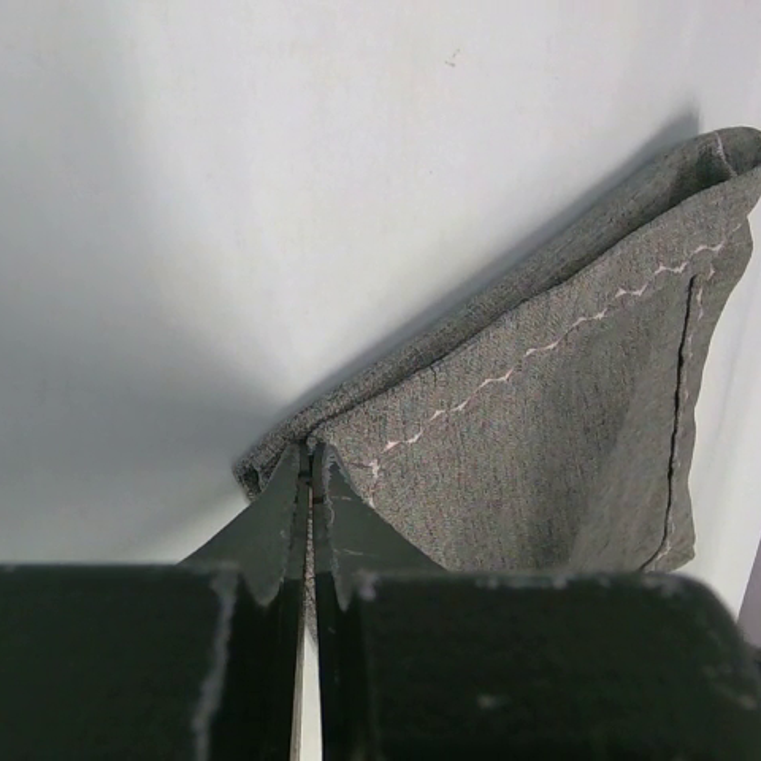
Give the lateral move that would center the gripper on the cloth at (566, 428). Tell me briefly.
Maybe 9.7 centimetres to the right.
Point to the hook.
The camera can't see the hook from here.
